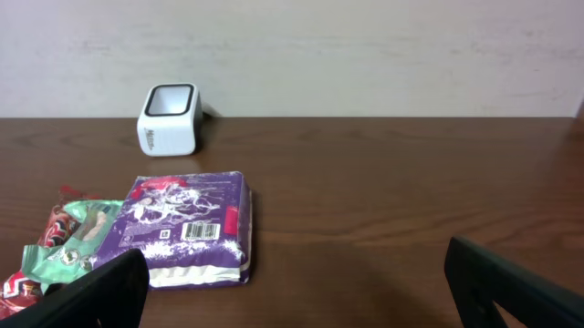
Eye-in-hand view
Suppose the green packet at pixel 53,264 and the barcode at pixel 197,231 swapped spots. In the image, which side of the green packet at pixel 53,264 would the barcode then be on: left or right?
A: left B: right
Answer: A
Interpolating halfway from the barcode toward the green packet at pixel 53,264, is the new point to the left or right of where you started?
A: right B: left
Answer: B
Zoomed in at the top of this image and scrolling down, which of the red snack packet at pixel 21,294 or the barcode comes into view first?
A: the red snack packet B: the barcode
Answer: B
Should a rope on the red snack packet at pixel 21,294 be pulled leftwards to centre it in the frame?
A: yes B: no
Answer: B
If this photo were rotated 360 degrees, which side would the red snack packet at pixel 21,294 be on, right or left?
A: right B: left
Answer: B
